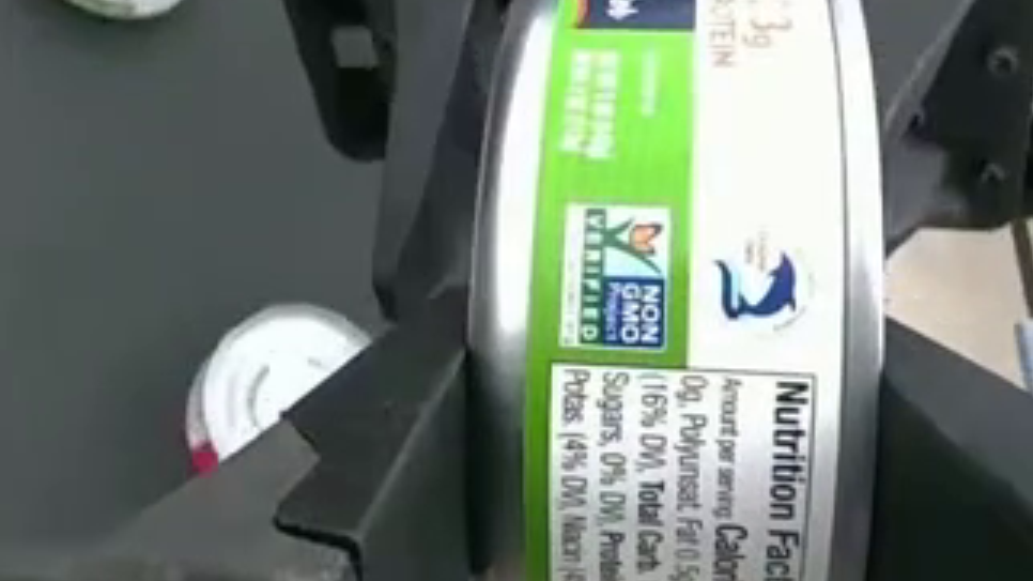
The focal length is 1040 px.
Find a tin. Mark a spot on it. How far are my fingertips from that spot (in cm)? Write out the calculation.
Where the fingertips would meet: at (630, 351), depth ≈ 11.0 cm
Tin: at (678, 194), depth ≈ 8.7 cm
Ahead = object depth - fingertip depth = 8.7 - 11.0 = -2.3 cm
Right of the fingertips ≈ 0.2 cm
Down from the fingertips ≈ -1.7 cm
Total distance = √(ahead² + right² + down²) = √((-2.3)² + 0.2² + (-1.7)²) = 2.9 cm
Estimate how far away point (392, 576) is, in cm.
6.7
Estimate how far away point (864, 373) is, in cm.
8.3
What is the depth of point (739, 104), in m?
0.090
